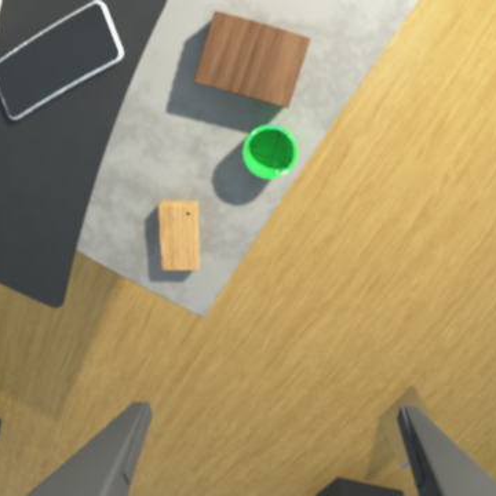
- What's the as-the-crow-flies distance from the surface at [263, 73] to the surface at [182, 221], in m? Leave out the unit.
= 0.16
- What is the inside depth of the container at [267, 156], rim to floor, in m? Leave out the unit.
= 0.03
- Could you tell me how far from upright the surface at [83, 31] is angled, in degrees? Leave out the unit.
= 90
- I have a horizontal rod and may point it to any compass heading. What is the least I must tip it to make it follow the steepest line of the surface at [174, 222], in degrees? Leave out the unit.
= 0
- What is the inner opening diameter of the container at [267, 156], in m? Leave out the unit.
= 0.04
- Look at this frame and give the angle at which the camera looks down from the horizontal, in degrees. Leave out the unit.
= 67
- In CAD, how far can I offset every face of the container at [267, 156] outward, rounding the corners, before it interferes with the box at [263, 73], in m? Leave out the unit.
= 0.02
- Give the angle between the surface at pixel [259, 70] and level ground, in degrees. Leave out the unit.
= 0
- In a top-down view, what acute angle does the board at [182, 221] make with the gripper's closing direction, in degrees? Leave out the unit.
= 88
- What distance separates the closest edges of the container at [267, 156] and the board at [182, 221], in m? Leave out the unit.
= 0.07
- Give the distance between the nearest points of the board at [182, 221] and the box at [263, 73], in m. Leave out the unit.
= 0.11
